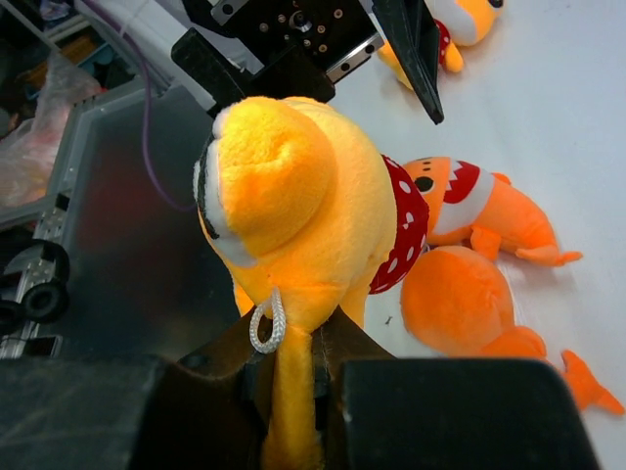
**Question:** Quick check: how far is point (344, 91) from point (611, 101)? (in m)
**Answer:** 0.375 m

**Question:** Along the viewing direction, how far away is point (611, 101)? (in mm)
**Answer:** 484 mm

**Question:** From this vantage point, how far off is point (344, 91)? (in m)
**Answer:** 0.655 m

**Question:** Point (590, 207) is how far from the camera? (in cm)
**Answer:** 44.3 cm

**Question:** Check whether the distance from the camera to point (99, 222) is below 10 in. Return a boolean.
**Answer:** False

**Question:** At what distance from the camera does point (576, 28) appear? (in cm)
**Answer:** 54.3 cm

